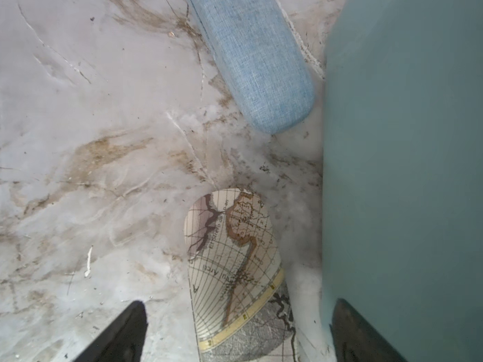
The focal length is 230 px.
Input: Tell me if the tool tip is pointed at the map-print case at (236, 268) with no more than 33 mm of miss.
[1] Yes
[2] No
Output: [1]
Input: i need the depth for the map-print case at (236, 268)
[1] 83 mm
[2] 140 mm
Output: [2]
